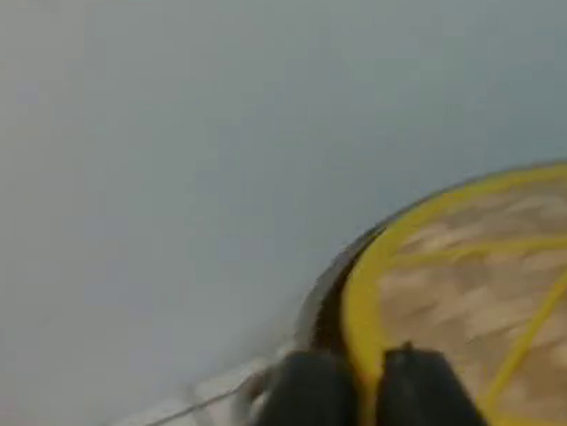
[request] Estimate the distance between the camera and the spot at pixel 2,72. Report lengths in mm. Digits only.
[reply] 579
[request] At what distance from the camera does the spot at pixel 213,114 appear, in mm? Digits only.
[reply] 633
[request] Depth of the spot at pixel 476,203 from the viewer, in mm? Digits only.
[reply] 587
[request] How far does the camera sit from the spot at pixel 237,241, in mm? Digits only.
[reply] 673
